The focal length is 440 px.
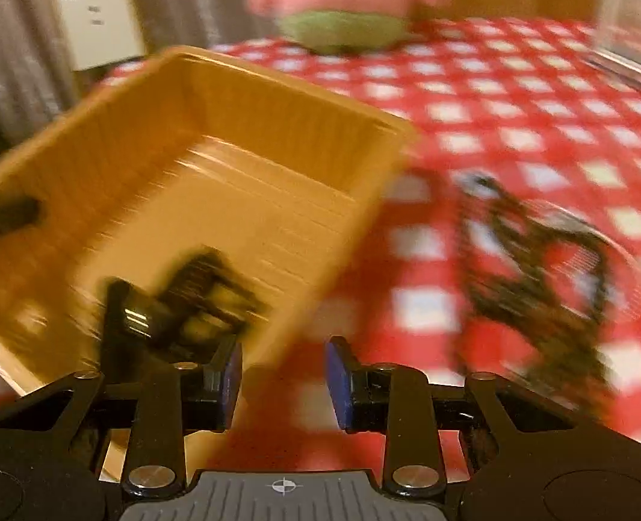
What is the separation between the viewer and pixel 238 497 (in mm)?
54

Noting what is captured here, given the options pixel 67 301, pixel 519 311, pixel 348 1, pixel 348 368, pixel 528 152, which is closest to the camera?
pixel 348 368

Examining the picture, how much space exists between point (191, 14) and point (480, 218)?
1.465 m

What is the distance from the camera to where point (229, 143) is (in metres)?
0.361

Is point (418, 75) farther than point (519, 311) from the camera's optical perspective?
Yes

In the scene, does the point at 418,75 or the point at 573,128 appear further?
the point at 418,75

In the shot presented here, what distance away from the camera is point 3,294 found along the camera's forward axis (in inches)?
9.67

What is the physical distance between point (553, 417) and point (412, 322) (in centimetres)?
17.5

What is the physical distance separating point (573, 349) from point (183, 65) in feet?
1.118

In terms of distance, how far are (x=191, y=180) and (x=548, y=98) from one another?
0.352 m

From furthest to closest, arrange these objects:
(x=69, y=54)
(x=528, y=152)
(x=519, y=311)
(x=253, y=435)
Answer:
(x=69, y=54) > (x=528, y=152) > (x=519, y=311) > (x=253, y=435)

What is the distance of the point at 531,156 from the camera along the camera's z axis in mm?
332

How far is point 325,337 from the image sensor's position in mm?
250

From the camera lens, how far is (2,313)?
0.775 feet

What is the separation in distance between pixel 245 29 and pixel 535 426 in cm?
160.3

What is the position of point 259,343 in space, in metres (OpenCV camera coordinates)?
(-0.025, 0.035, 0.187)

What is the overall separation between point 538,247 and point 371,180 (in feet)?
0.388

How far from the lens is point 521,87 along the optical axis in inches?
16.38

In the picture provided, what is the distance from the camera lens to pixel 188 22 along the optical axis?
1387mm

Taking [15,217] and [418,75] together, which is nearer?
[15,217]

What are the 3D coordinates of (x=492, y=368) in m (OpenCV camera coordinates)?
(0.089, 0.056, 0.218)

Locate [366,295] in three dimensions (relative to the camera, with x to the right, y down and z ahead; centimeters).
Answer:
(2.8, 2.1, 26.7)

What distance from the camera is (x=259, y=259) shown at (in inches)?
11.54
